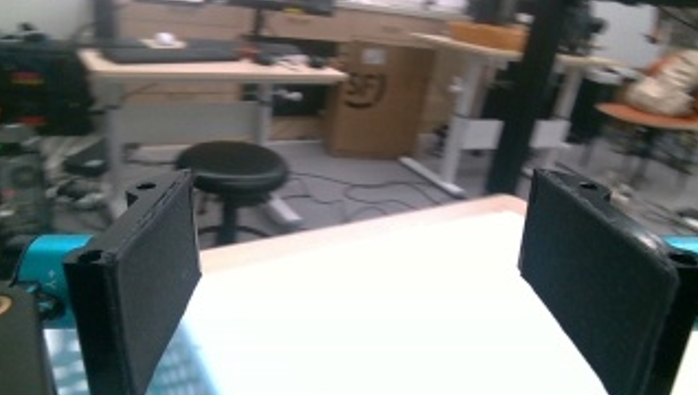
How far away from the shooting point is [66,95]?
2.417 metres

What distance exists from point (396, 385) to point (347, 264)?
0.172 metres

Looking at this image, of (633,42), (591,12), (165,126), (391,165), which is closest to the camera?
(165,126)

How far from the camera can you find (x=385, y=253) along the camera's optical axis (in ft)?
1.817

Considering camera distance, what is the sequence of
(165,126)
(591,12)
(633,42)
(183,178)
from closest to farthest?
(183,178) < (165,126) < (591,12) < (633,42)

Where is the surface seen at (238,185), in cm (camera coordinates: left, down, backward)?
(28.3, -3.1, -119.8)

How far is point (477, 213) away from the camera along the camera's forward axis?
705 millimetres

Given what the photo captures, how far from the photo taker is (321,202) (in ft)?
7.126

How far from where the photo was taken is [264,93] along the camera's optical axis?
191.2cm

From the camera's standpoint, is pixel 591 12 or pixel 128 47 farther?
pixel 591 12

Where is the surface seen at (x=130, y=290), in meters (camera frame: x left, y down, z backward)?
(0.034, 0.014, -0.072)

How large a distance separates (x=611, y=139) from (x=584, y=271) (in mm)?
4183

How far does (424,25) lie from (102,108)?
1.970 meters

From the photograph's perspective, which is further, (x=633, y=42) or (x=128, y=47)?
(x=633, y=42)

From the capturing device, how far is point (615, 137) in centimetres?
373.7

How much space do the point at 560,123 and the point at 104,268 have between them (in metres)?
2.819

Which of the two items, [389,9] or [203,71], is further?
[389,9]

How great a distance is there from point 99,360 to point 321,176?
7.830 ft

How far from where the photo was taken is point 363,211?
2.145 metres

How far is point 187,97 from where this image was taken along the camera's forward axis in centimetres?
209.1

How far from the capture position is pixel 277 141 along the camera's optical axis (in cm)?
283.7

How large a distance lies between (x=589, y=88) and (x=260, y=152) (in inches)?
118.83

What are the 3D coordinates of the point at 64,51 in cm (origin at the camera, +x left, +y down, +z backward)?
(146.0, -75.0, -233.9)
